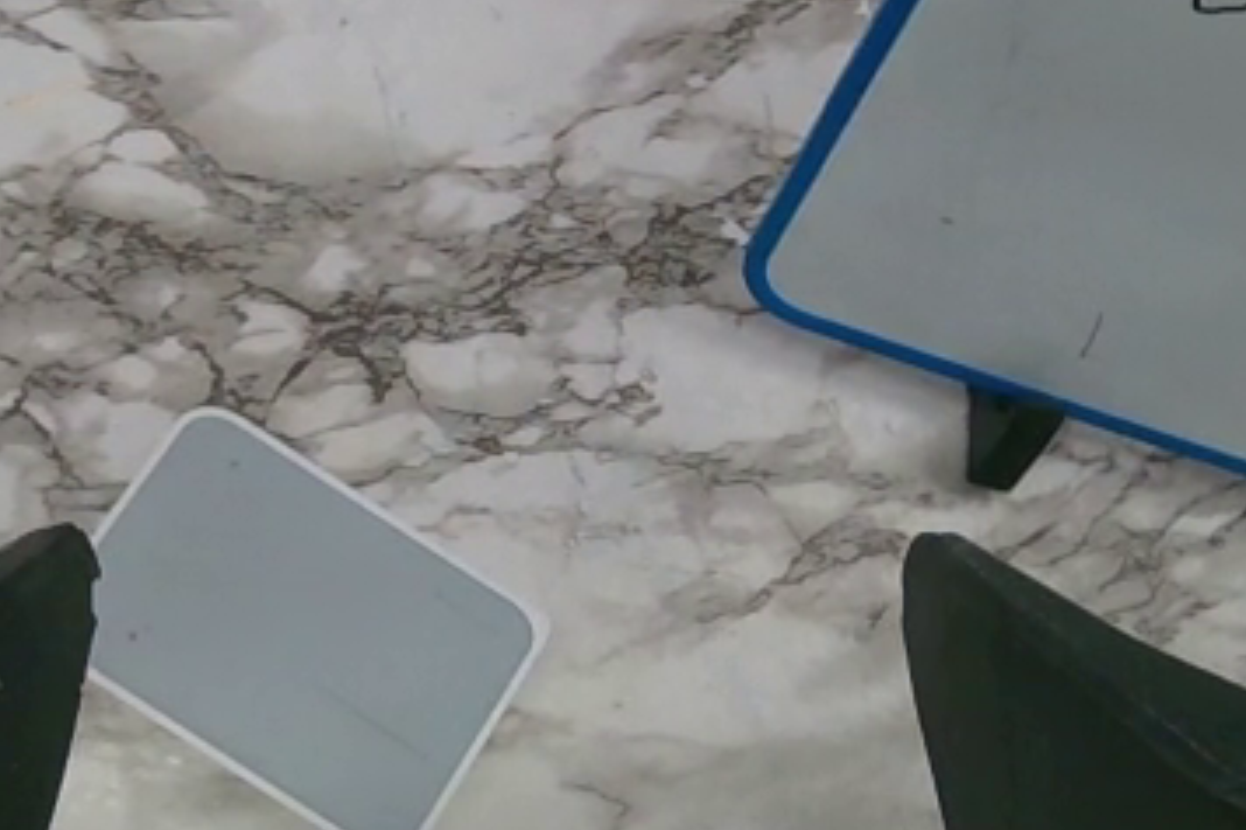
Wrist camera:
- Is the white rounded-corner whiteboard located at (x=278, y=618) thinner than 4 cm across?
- No.
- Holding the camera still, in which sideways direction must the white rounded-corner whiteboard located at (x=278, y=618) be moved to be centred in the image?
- Right.
